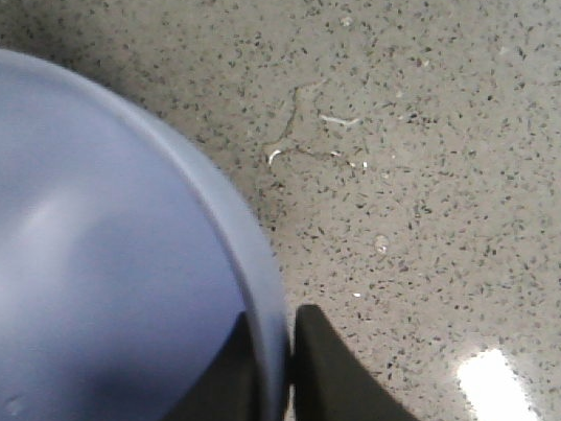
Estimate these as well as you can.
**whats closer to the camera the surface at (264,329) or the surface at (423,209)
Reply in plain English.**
Checking the surface at (264,329) against the surface at (423,209), the one with less depth is the surface at (264,329).

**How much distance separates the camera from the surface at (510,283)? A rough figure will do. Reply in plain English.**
The surface at (510,283) lies at roughly 219 millimetres from the camera.

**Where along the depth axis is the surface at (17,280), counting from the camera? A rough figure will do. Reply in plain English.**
The camera depth at the surface at (17,280) is 151 millimetres.

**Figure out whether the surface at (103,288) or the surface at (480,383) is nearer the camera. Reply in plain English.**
In this photo, of the surface at (480,383) and the surface at (103,288), the one closer to the camera is the surface at (103,288).

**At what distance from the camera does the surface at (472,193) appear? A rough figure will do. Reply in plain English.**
The picture puts the surface at (472,193) at a depth of 220 millimetres.

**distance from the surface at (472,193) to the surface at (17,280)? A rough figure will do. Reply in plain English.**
Measured in 3D, the distance from the surface at (472,193) to the surface at (17,280) is 176 millimetres.

